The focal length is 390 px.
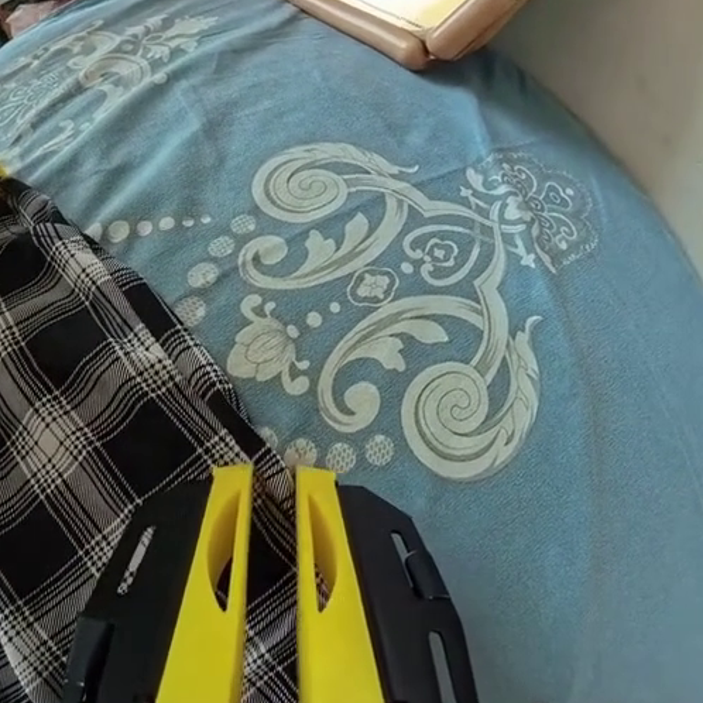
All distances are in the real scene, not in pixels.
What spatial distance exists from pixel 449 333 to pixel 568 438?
9.6 centimetres

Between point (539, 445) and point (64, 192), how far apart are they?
0.35 metres

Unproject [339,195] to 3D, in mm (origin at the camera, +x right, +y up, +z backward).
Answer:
(-5, 103, -260)

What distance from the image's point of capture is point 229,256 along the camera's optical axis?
0.752ft

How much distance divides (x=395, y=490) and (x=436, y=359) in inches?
3.05

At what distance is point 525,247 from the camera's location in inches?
10.67

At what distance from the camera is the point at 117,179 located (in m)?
0.24

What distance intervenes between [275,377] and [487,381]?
0.394 feet

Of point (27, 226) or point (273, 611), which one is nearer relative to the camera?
point (273, 611)

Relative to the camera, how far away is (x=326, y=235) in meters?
0.25

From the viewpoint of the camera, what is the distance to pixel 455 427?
21.3cm

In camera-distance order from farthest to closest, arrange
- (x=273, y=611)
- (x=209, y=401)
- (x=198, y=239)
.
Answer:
1. (x=198, y=239)
2. (x=209, y=401)
3. (x=273, y=611)

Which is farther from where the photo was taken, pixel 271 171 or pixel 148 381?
pixel 271 171

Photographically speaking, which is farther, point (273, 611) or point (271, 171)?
point (271, 171)

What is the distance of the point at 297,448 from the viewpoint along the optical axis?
0.19 m

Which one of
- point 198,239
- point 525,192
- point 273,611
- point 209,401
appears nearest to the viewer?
point 273,611

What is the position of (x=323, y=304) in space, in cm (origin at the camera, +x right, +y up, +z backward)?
(-1.5, 2.7, -22.7)

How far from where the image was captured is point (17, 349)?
17.3 cm

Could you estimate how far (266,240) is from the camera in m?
0.24

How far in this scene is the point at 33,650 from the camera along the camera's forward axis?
0.366 ft

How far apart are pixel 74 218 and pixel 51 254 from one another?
1.66 inches

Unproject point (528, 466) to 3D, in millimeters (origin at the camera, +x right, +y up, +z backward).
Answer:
(104, -59, -213)

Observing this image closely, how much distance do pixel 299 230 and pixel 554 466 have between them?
20.5cm
